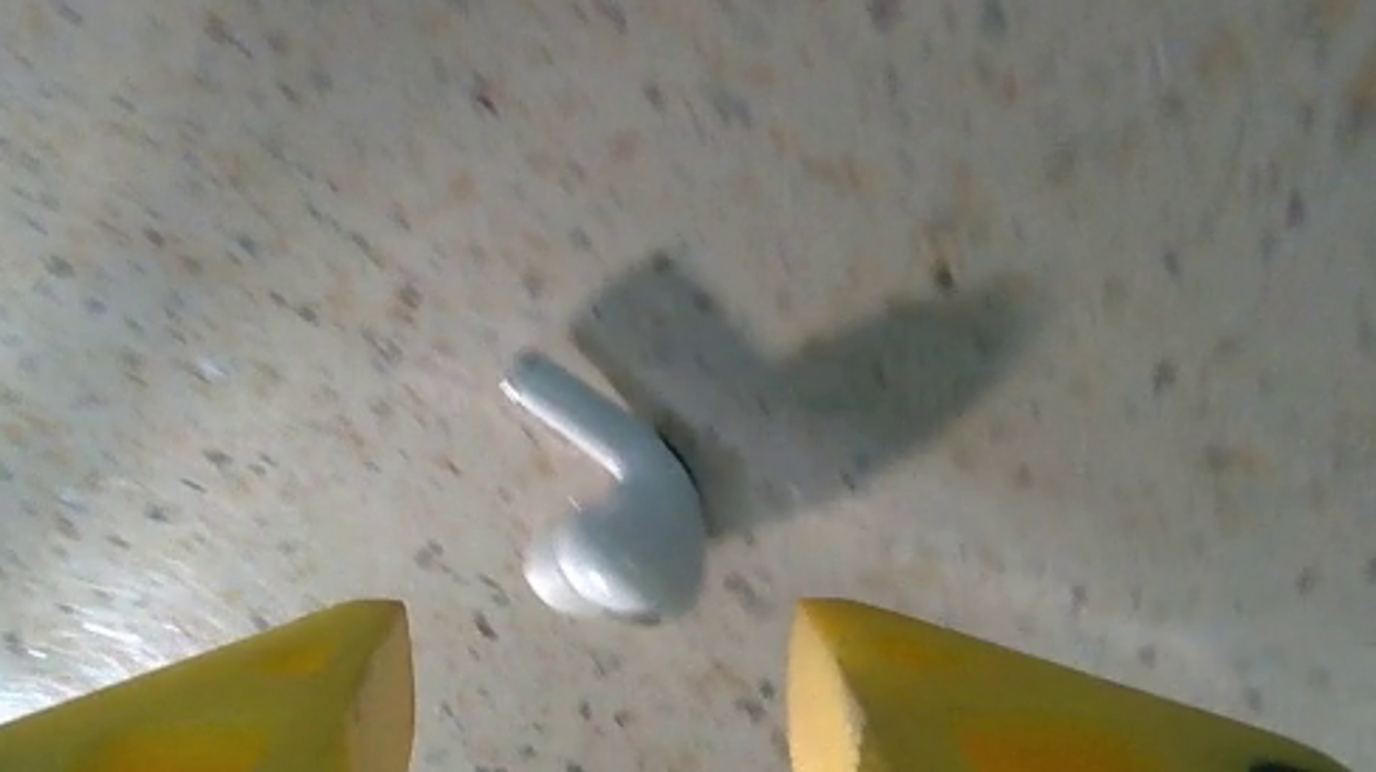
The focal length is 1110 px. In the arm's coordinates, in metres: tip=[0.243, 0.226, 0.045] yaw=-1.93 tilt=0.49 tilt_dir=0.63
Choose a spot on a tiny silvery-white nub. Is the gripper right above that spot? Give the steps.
Tiny silvery-white nub: at (624, 553)
Going straight down, the gripper lands at: (720, 502)
Offset right in the picture ≈ -0.009 m
Offset up in the picture ≈ -0.004 m
Picture right, in the arm's axes = (cos(yaw), sin(yaw)) = (cos(-1.93), sin(-1.93)) = (-0.352, -0.936)
Picture up, in the arm's axes = (-sin(yaw), cos(yaw)) = (0.936, -0.352)
Move = offset right × picture right + offset up × picture up = -0.009 × (-0.352, -0.936) + (-0.004) × (0.936, -0.352) = (-0.001, 0.010) m
New position = tip + move = (0.243, 0.226) + (-0.001, 0.010) = (0.242, 0.236) m
Length of the move = √((-0.001)² + 0.010²) = 0.010 m
Lined up (within 0.02 m)? 0.010 < 0.02, so yes
